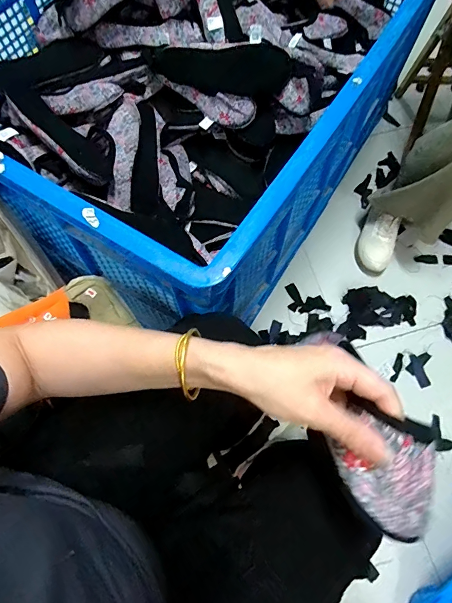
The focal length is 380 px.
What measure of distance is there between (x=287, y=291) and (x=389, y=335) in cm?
27.0

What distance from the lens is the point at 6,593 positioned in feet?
0.70

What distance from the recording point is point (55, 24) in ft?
2.48

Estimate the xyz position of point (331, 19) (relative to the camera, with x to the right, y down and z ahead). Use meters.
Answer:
(0.260, -0.694, 0.928)

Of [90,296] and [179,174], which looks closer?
[90,296]

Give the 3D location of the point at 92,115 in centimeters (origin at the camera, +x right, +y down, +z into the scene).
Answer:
(-27.1, -37.6, 76.3)

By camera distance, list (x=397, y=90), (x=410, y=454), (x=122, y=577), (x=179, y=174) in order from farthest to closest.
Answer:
1. (x=397, y=90)
2. (x=179, y=174)
3. (x=122, y=577)
4. (x=410, y=454)

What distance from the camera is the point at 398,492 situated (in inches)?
10.00

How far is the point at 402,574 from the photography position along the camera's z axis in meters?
0.73

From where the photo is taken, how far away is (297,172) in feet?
1.44

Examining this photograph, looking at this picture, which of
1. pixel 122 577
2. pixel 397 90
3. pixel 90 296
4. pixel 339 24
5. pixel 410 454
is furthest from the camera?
pixel 397 90

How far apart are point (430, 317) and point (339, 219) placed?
347mm

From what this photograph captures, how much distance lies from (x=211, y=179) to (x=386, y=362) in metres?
0.59

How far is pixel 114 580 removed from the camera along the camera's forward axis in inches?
13.14

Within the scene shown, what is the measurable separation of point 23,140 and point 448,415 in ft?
3.50

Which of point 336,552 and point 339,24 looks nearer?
point 336,552

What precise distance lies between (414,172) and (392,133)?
0.44 m

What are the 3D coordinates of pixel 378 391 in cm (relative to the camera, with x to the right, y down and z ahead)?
(10.8, 6.4, 26.7)

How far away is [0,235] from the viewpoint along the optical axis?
591 mm

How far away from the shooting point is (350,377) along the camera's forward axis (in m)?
0.27

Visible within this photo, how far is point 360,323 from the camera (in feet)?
3.06

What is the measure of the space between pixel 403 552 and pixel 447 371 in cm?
40.5

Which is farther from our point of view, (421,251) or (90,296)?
(421,251)
